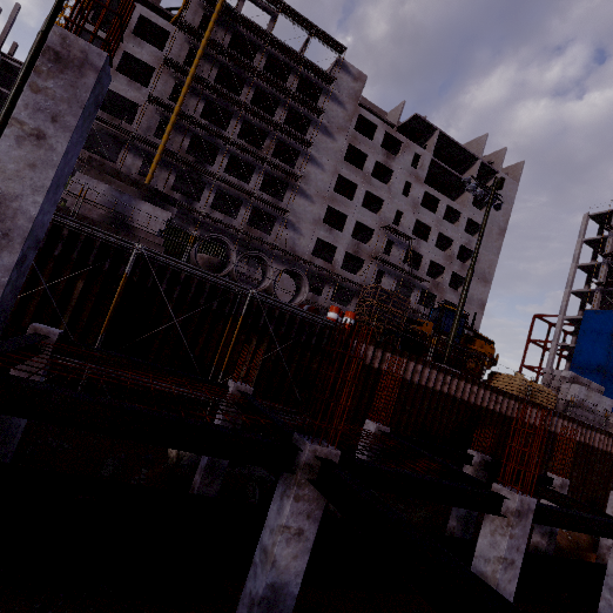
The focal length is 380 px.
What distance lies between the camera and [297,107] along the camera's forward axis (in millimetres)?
41766

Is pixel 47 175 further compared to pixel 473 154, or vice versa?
pixel 473 154

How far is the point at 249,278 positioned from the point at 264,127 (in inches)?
642

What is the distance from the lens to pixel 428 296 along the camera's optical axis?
52.4m

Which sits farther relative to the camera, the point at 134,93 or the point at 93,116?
the point at 134,93

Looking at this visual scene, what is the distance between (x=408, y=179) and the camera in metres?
48.0

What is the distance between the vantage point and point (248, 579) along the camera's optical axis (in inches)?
235

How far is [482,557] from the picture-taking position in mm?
7904

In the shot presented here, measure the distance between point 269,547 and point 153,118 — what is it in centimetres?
3950

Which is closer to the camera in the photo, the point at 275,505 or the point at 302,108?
the point at 275,505

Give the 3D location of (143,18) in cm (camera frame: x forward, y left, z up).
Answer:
(3630, 1570, 2784)

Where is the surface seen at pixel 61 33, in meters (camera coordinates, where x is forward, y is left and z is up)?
(4.45, 2.92, 3.25)

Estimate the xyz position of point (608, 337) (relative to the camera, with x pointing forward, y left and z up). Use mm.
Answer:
(46552, -36834, -3795)

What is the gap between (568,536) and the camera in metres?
19.5

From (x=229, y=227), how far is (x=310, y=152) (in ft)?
39.7

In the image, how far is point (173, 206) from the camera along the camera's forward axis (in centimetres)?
1799

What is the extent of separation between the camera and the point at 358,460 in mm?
6527

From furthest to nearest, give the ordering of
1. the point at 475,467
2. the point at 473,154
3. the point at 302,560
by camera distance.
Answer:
the point at 473,154, the point at 475,467, the point at 302,560

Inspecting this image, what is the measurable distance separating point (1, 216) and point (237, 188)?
35.8 m

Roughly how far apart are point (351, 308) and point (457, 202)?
23934 mm

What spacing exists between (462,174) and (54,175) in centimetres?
5976

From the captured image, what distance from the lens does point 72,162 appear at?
16.0 ft

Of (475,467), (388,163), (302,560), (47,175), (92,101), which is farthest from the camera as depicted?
(388,163)
